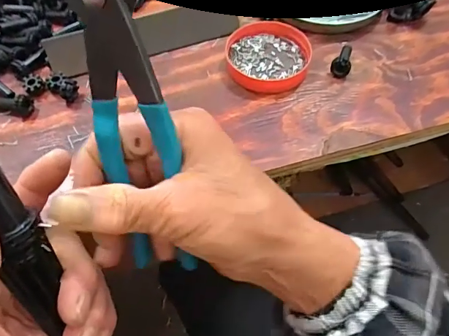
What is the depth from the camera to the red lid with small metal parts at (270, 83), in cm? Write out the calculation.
Edge pixels: (225, 57), (311, 57)
Actual span parallel to the image plane: about 8.5 cm
Span in pixels = 311 - 225 = 86 px
Focal length: about 410 px
Distance from the camera = focal length * actual span / span in pixels = 410 * 8.5 / 86 = 40.5 cm
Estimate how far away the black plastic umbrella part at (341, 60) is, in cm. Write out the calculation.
Edge pixels: (344, 45), (342, 78)
Actual span parallel to the image plane: about 3.2 cm
Span in pixels = sqrt((344 - 342)^2 + (78 - 45)^2) = 33 px
Distance from the camera = focal length * actual span / span in pixels = 410 * 3.2 / 33 = 39.8 cm
